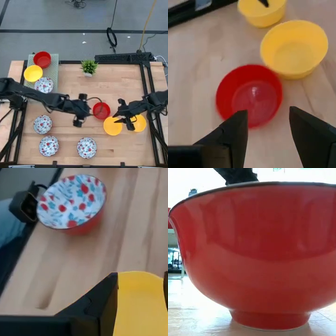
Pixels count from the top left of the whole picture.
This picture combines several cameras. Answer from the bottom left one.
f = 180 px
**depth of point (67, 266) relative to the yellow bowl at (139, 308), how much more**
Roughly 8.0 cm

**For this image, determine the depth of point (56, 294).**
Roughly 29.7 cm

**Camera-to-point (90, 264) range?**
Roughly 30.1 cm

